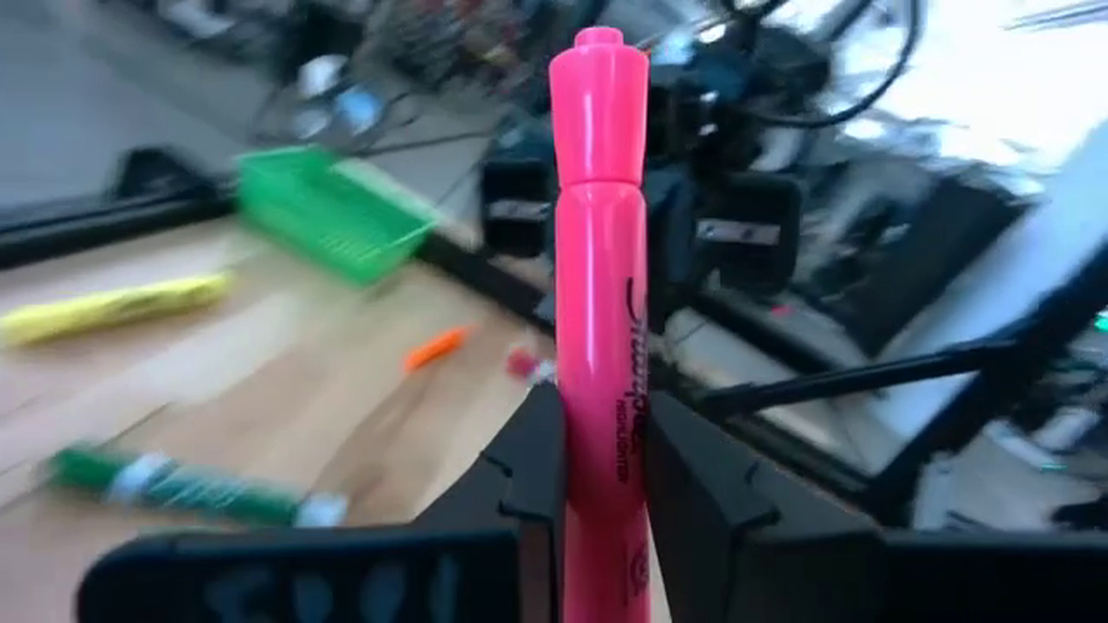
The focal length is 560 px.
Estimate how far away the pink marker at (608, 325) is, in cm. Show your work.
True span ≈ 1.5 cm
Edges: (557, 325), (647, 325)
Apparent span = 647 - 557 = 90 px
Distance = focal length × true span / apparent span = 560 × 1.5 / 90 = 9.3 cm
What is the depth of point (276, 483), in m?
0.29
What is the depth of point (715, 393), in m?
0.61
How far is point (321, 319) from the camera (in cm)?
42.5
